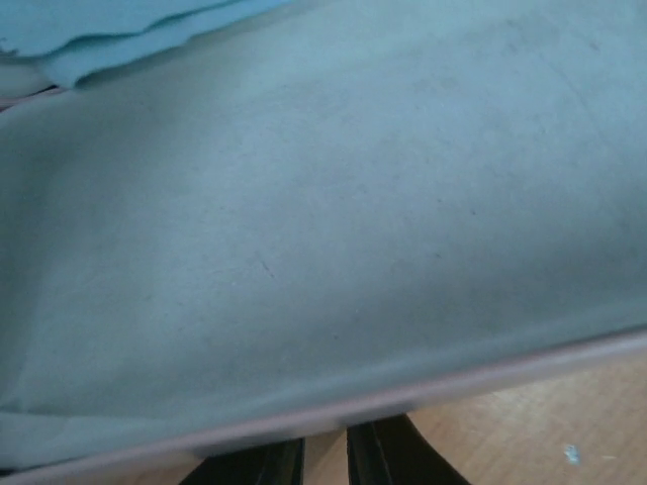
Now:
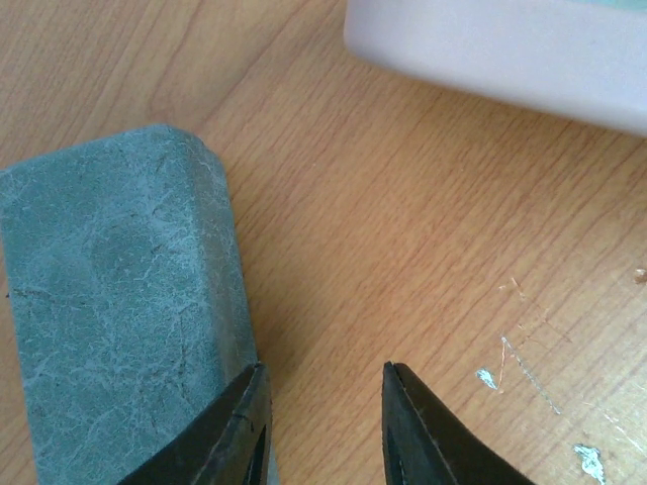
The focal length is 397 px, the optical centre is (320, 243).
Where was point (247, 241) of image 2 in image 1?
out of view
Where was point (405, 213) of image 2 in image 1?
out of view
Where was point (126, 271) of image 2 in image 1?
out of view
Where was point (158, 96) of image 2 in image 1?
out of view
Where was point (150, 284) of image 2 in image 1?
out of view
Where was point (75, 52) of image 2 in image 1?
out of view
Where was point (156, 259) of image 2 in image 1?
out of view
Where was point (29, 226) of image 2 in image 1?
out of view
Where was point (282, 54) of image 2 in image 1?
out of view
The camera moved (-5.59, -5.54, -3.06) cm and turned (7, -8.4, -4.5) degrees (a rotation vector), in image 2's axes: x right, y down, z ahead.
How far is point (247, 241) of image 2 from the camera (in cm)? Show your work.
Match in image 1: out of view, so can't triangulate
Depth by eye ≈ 14.0 cm
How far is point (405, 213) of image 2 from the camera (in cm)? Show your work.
Match in image 1: out of view, so can't triangulate
Depth by eye ≈ 13.0 cm
